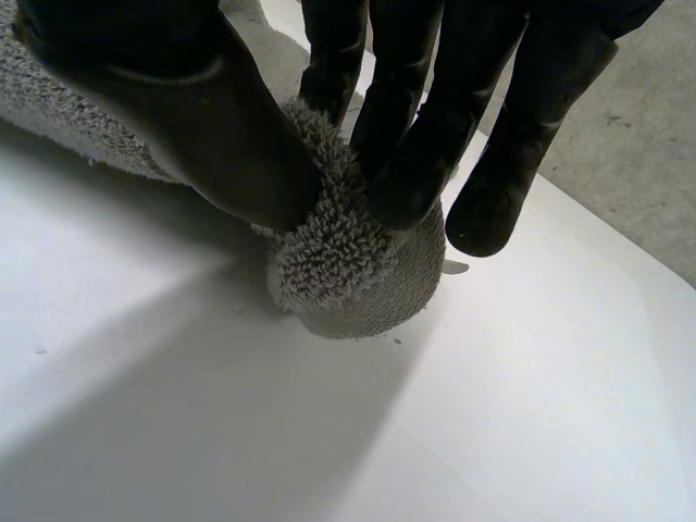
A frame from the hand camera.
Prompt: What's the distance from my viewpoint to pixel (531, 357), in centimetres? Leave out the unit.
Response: 26.5

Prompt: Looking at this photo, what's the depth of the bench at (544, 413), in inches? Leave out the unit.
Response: 9.1

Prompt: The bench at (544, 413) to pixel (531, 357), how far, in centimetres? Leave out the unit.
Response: 4.1

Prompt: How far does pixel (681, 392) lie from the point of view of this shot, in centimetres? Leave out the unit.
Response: 31.9

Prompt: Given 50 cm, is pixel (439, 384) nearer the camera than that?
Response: Yep.

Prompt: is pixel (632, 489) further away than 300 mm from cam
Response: Nope.

